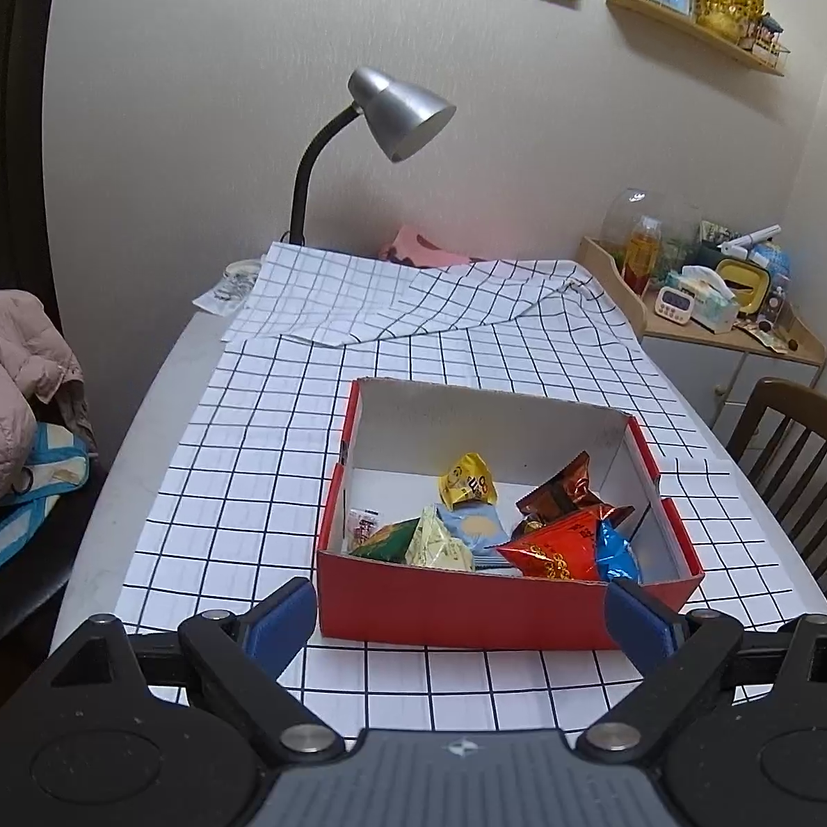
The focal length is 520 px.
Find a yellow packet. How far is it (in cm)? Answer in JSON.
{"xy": [467, 479], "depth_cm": 49.5}
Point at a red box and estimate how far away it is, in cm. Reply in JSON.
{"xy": [467, 612], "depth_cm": 35.4}
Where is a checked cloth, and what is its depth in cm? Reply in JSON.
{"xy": [244, 484], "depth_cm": 48.7}
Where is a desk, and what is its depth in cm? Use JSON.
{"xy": [140, 428], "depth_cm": 51.8}
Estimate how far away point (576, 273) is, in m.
0.952
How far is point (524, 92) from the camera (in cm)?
87.7
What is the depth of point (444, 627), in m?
0.368
